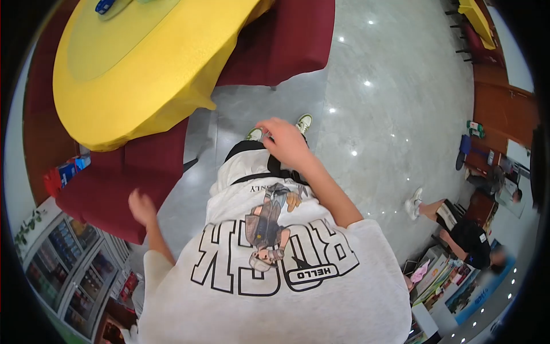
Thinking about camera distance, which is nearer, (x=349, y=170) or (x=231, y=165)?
(x=231, y=165)

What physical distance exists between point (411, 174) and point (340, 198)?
2.132m

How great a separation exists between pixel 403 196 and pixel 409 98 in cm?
123.7

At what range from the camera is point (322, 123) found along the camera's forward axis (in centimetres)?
140.8

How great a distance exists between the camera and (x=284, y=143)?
35.4 centimetres

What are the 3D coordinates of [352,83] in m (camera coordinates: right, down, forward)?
(0.665, -0.738, 1.302)

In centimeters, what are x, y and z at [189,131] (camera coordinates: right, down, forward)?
(-72.7, -31.4, 133.7)

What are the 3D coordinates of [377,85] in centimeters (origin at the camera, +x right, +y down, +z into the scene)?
(93.4, -77.5, 130.5)

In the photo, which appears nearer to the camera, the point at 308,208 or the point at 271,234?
the point at 271,234

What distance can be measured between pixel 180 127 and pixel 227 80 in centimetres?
36.4

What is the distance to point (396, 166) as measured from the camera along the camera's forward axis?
168.7 centimetres

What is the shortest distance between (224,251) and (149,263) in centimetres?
21.0

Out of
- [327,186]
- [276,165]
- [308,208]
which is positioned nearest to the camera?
[308,208]

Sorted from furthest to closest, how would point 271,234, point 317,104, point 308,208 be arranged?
point 317,104 > point 308,208 > point 271,234

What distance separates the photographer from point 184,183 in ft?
4.986

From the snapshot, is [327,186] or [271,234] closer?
[271,234]

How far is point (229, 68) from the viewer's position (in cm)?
79.5

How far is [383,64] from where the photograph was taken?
1224mm

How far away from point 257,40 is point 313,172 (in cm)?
75.2

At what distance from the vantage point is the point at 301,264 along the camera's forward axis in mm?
198

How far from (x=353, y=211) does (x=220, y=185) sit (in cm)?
35.0

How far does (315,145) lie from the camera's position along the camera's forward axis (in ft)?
4.840

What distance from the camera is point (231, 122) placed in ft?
4.415
